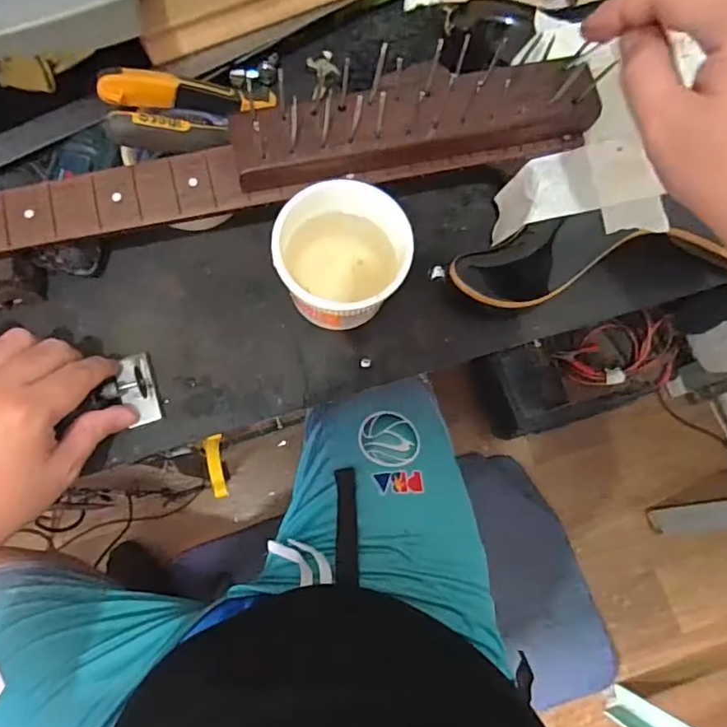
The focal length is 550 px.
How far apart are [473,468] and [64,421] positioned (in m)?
0.973

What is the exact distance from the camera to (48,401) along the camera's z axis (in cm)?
32.1

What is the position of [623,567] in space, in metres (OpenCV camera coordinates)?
(0.533, 0.426, 1.166)

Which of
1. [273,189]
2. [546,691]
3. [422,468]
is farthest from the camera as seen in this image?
[546,691]

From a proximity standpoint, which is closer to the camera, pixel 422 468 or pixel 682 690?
pixel 422 468

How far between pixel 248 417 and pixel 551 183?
0.287m

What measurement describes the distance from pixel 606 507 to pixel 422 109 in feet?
3.402

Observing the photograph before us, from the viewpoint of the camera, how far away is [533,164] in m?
0.430

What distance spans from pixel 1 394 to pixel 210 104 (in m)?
0.260

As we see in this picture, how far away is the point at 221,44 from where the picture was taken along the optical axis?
45.1cm

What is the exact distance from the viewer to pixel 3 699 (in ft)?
1.661

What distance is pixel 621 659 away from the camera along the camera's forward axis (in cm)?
111.8

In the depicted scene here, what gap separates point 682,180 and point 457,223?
207mm

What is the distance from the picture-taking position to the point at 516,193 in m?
0.444

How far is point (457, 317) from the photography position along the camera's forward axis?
448 millimetres

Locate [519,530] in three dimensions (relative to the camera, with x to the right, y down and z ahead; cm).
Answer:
(32.5, 35.7, 117.8)

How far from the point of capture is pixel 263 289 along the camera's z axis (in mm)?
440

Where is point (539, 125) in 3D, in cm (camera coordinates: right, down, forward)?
(12.2, -16.6, 40.8)

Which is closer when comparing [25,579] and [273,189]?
[273,189]

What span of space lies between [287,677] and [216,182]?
34.9 centimetres

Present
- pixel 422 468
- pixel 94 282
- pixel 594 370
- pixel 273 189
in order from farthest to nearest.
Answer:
pixel 594 370, pixel 422 468, pixel 94 282, pixel 273 189

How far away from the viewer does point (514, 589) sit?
116.0 centimetres
